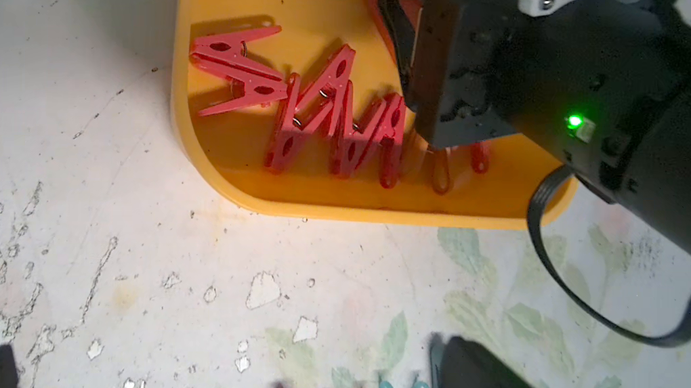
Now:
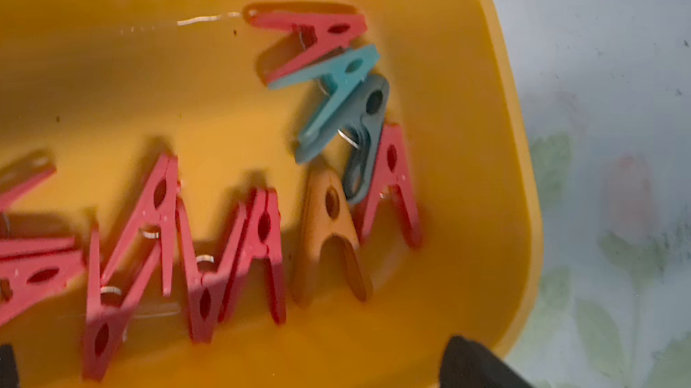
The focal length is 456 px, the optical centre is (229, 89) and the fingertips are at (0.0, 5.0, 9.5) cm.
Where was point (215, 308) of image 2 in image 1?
[356, 156]
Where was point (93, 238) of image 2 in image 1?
[295, 81]
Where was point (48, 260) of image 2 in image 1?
[268, 81]
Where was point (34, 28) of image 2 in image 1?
out of view
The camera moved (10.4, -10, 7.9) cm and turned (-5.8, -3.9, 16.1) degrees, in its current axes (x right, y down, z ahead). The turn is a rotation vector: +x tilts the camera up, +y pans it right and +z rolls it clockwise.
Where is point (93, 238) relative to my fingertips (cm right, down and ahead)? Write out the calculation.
In image 1: (295, 81)
Lens distortion: small
Corrected for the turn = (295, 81) rotated by (5.8, 3.9, -16.1) degrees = (316, 12)
Shift in y = 12 - 238 = -226 px
Pixels from centre = 12 - 89 = -77 px
Depth = (focal length · move down - pixels from centre · move ahead) / shift = (456 · (-10) - (-77) · 7.9) / (-226) = (-4560 - (-608.3)) / (-226) = -3951.7 / (-226) = 17.5 cm
Right of the camera ≈ -5.2 cm
Down from the camera ≈ 5.3 cm
From the fingertips = (right, down, depth) - fingertips = (-5.2, 5.3, 17.5) - (0.0, 5.0, 9.5) = (-5.2, 0.3, 8.0) cm
Between the fingers? no
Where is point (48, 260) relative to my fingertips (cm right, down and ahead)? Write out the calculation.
In image 1: (268, 81)
Lens distortion: small
Corrected for the turn = (268, 81) rotated by (5.8, 3.9, -16.1) degrees = (289, 20)
Shift in x = 289 - 48 = 241 px
Pixels from centre = 289 - 229 = 60 px
Depth = (focal length · move right - pixels from centre · move ahead) / shift = (456 · 10.4 - 60 · 7.9) / 241 = (4742.4 - 474) / 241 = 4268.4 / 241 = 17.7 cm
Right of the camera ≈ -7.0 cm
Down from the camera ≈ 6.2 cm
From the fingertips = (right, down, depth) - fingertips = (-7.0, 6.2, 17.7) - (0.0, 5.0, 9.5) = (-7.0, 1.2, 8.2) cm
Between the fingers? no
